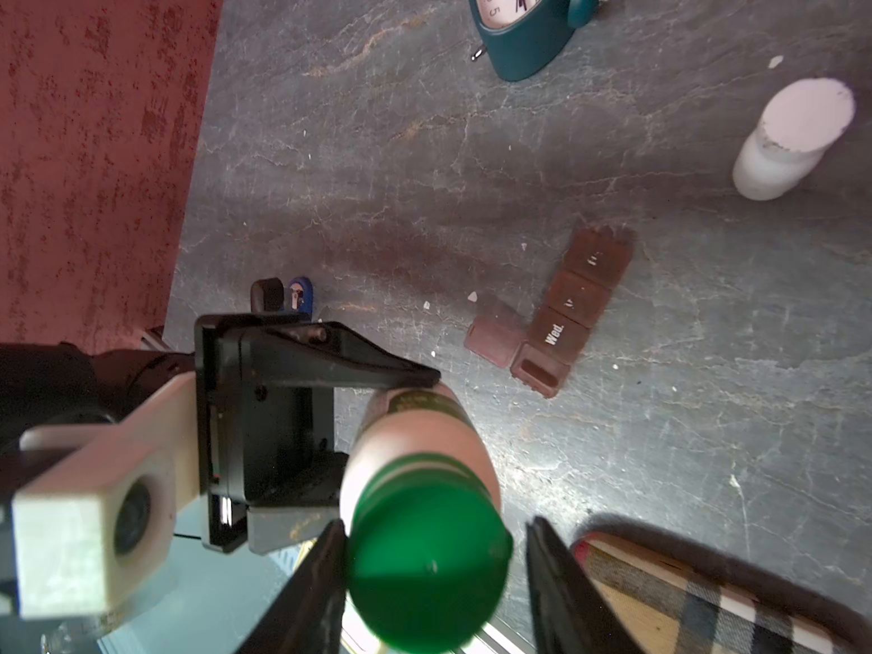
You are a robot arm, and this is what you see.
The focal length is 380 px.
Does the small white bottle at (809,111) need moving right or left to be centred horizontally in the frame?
left
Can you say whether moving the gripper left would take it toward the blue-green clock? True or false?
false
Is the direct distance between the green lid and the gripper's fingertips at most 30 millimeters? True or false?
true
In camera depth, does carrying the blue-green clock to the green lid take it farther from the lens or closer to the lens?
closer
